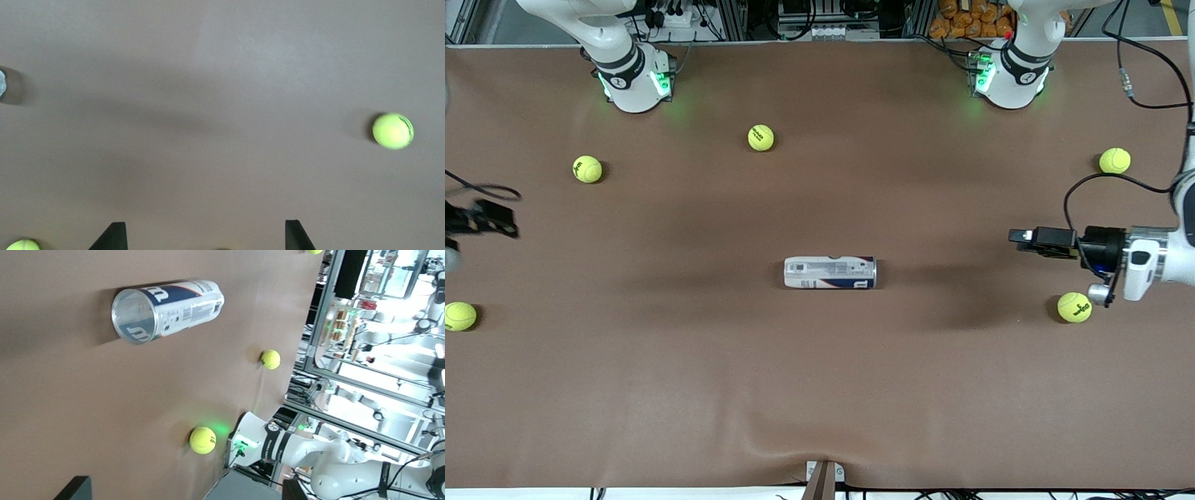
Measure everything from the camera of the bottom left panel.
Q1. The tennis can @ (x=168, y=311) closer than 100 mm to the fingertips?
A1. Nope.

